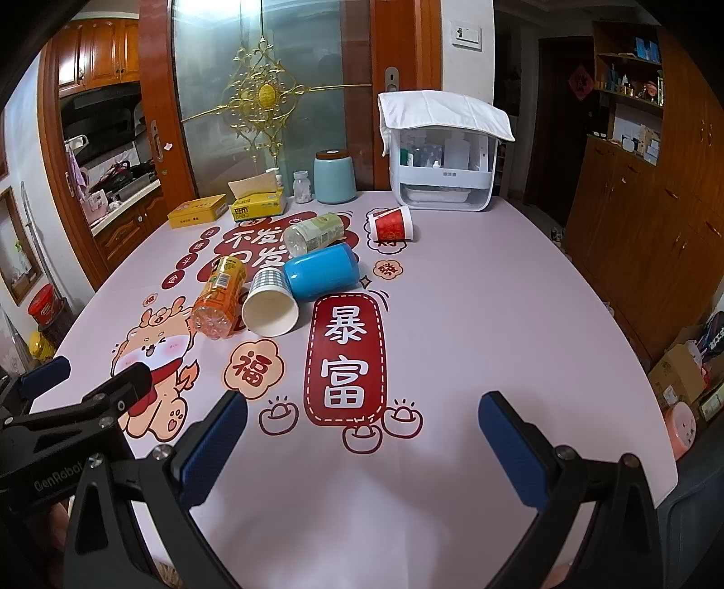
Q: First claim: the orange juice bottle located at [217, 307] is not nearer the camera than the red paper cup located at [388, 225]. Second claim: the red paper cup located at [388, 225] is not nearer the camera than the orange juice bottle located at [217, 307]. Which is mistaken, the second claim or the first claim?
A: the first claim
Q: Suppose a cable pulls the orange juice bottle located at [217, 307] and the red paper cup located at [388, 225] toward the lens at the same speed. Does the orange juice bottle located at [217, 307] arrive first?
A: yes
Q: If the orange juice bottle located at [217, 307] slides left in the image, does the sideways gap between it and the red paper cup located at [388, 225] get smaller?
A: no
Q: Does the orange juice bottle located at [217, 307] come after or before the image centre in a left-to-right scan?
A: before
